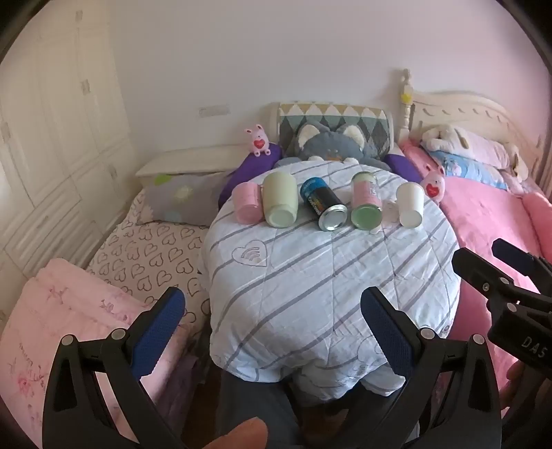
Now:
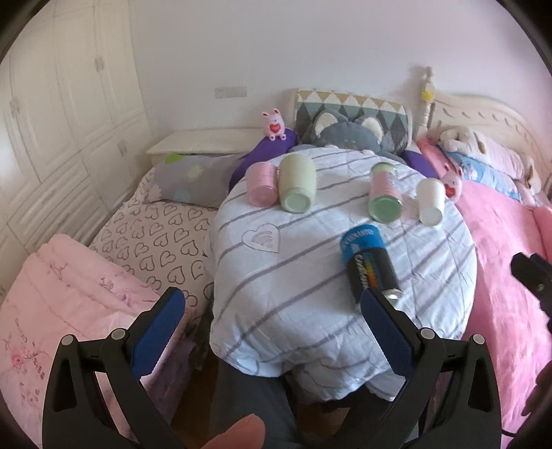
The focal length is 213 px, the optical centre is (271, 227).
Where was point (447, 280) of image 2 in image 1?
[430, 278]
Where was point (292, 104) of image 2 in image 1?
[274, 119]
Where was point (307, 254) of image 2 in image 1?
[293, 265]
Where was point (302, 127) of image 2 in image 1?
[286, 140]
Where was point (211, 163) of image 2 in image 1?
[199, 182]
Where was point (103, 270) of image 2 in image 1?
[102, 293]
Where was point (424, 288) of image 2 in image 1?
[406, 287]
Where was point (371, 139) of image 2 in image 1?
[353, 146]
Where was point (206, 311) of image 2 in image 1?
[205, 325]
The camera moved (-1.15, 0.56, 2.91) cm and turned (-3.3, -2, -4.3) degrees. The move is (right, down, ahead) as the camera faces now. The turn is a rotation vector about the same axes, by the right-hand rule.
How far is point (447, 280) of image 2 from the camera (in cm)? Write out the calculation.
Same point in image 1: (430, 278)
Lens distortion: too large to triangulate
Depth: about 25.5 cm
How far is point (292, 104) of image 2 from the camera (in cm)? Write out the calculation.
Same point in image 1: (274, 119)
Lens distortion: too large to triangulate
Depth: about 108.9 cm
